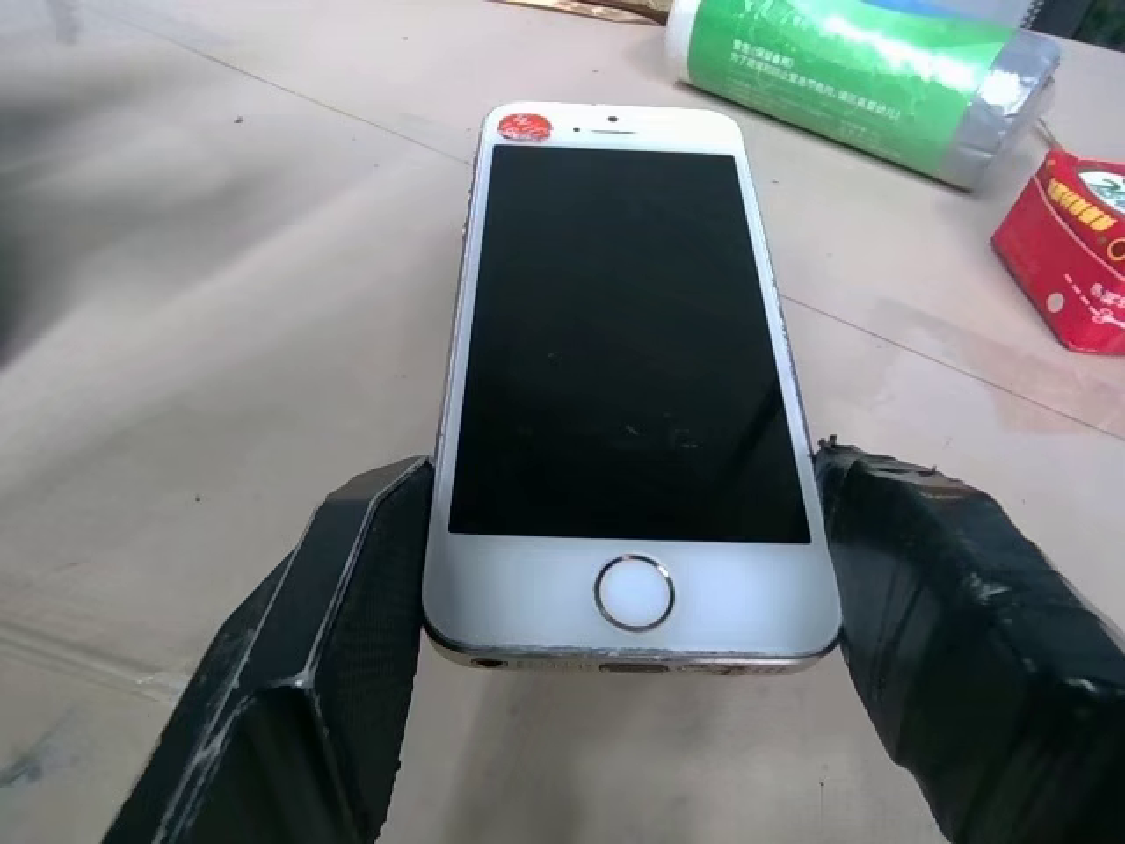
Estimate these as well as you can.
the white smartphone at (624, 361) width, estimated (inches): 2.2
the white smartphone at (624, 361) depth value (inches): 4.4
